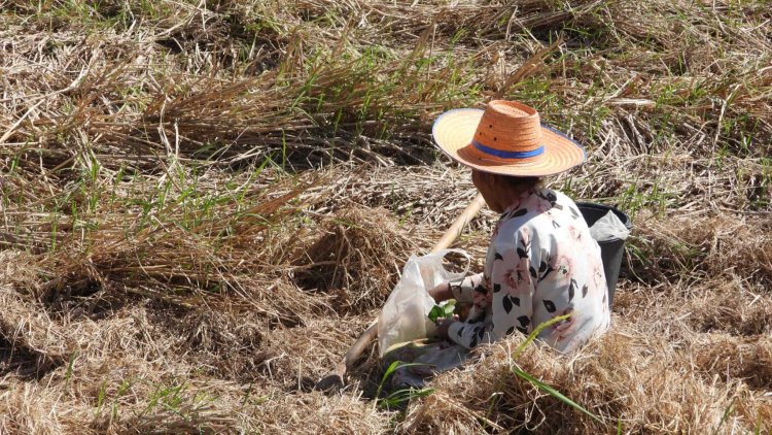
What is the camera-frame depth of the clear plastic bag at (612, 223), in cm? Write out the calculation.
Edges: (603, 216), (625, 240)
Actual span across the line of sight ≈ 11.9 cm
Span in pixels = √((625 − 603)² + (240 − 216)²) = 33 px
Focal length ≈ 2170 px
Depth = focal length × actual span / span in pixels = 2170 × 11.9 / 33 = 782.5 cm
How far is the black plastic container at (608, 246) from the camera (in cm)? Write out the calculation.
Edges: (576, 202), (610, 305)
Actual span across the line of sight ≈ 39.3 cm
Span in pixels = √((610 − 576)² + (305 − 202)²) = 108 px
Depth = focal length × actual span / span in pixels = 2170 × 39.3 / 108 = 789.6 cm
